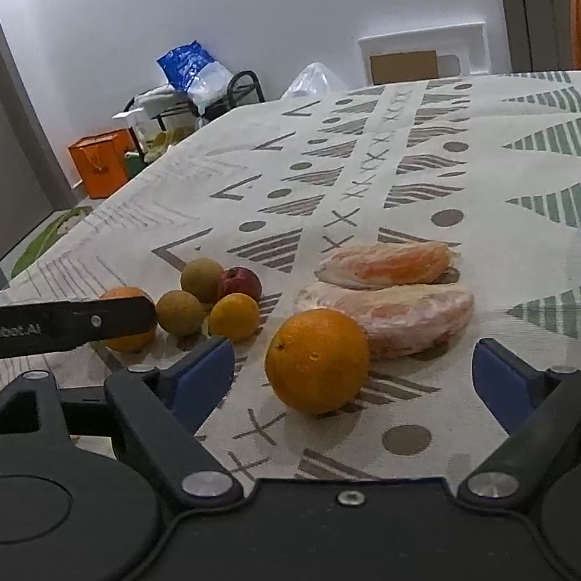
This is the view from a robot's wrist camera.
By my estimate, the small red fruit near (x=237, y=281) is 25 cm from the camera.
The width of the small orange fruit near (x=317, y=357) is 4 cm.
The distance separating the small red fruit near (x=237, y=281) and the small yellow fruit near (x=234, y=319) is roughly 3 cm.
